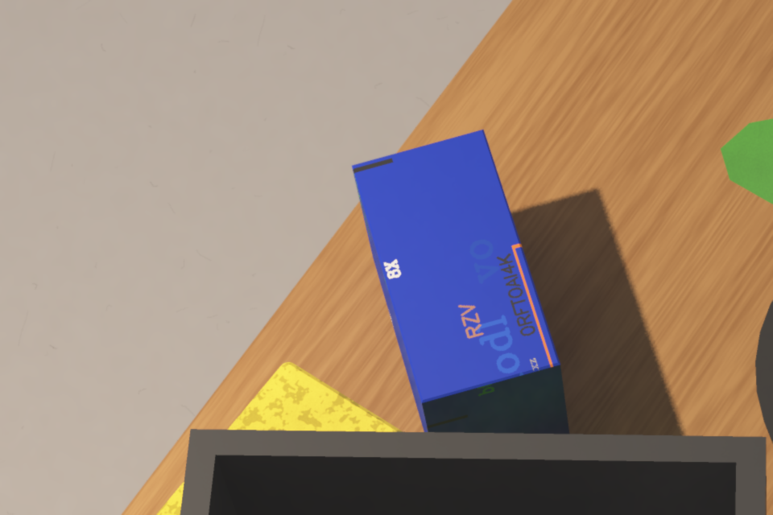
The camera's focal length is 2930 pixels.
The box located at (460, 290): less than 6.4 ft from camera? Yep.
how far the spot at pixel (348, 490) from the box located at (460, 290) That's roughly 0.6 ft.
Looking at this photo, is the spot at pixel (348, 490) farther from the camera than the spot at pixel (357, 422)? Nope.
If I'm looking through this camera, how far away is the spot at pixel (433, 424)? Around 3.9 ft.
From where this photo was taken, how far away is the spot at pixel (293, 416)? Close to 4.1 ft.
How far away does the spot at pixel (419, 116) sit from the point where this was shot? It's about 7.9 ft away.
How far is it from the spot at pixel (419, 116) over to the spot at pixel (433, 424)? Approximately 4.0 ft.
